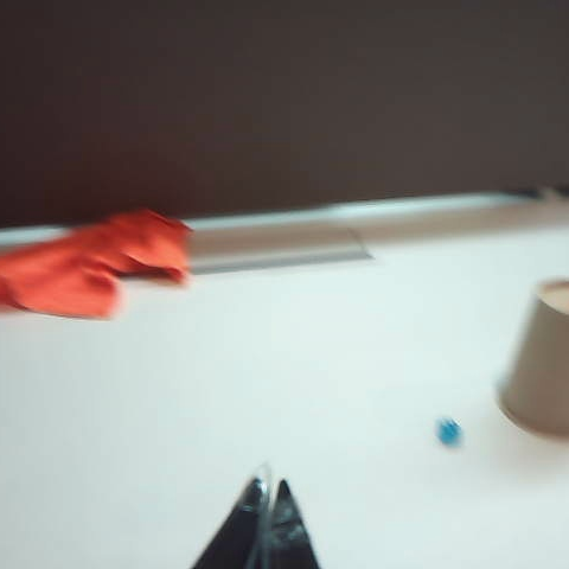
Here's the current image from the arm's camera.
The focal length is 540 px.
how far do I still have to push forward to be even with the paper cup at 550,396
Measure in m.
0.211 metres.
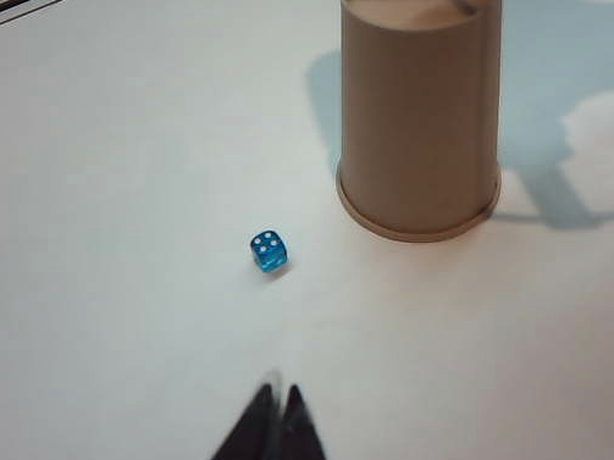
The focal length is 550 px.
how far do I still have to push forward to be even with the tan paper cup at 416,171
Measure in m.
0.114 metres.
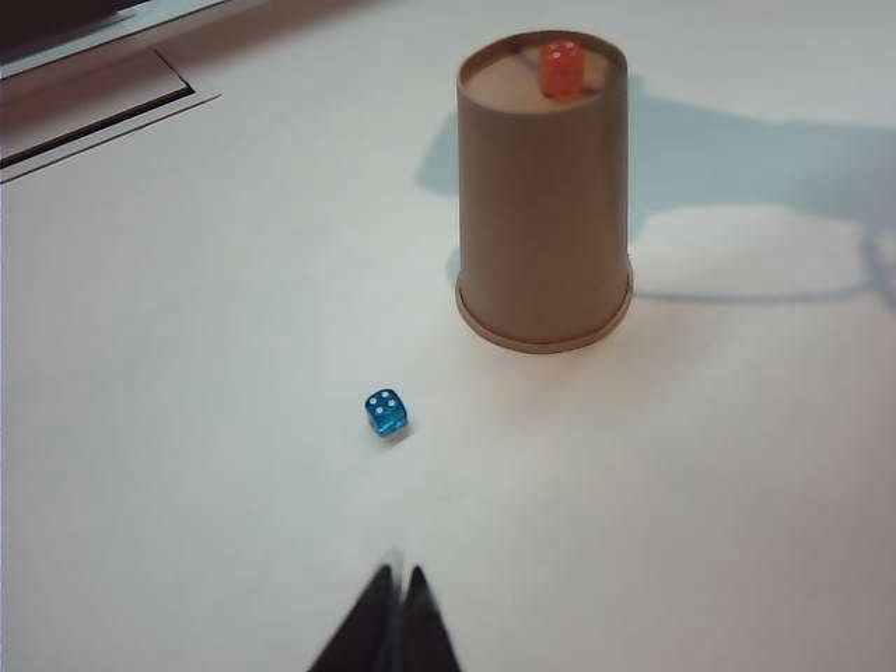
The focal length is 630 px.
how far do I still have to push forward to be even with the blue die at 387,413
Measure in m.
0.114 metres.
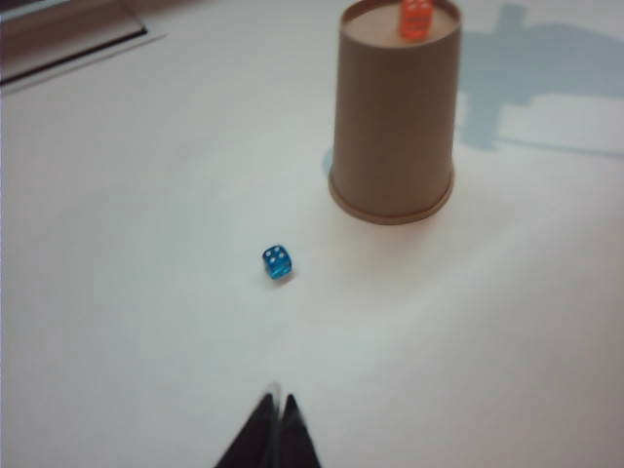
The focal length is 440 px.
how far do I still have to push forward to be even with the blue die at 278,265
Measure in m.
0.118 metres.
